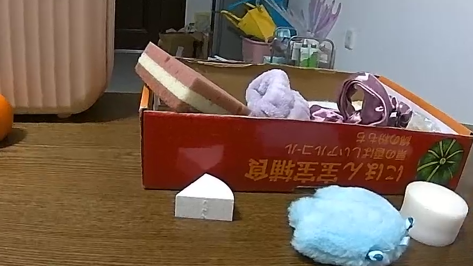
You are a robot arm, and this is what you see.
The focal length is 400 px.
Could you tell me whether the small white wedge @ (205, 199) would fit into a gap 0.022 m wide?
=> No
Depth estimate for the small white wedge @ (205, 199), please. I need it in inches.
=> It's 11.9 in away.
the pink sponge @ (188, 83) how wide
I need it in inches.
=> That'd be about 1.4 in.
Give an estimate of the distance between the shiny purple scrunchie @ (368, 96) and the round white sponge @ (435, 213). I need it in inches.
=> Best guess: 4.5 in.
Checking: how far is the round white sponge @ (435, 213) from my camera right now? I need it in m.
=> The depth is 0.279 m.
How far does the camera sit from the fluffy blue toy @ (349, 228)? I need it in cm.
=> 25.1 cm.
